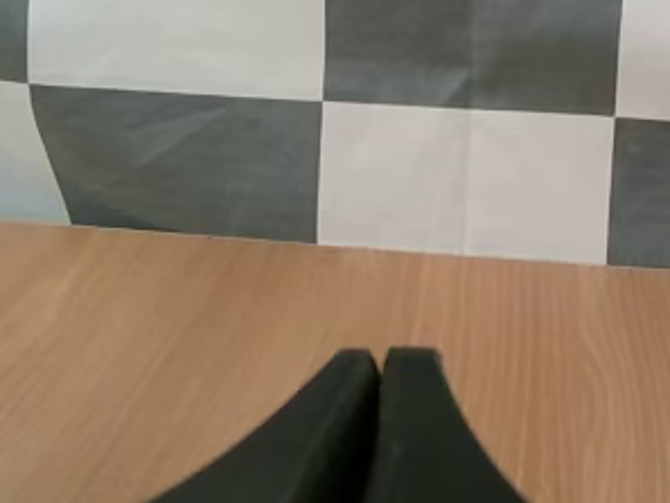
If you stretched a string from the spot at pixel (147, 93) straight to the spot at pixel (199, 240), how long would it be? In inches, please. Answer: 3 in
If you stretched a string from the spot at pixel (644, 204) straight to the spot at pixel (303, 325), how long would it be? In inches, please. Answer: 7 in
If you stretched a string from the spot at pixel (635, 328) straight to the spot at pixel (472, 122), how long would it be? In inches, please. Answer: 5 in
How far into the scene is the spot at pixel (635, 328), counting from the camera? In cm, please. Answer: 42 cm
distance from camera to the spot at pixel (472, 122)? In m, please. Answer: 0.46 m
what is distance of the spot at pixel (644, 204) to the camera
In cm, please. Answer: 45 cm
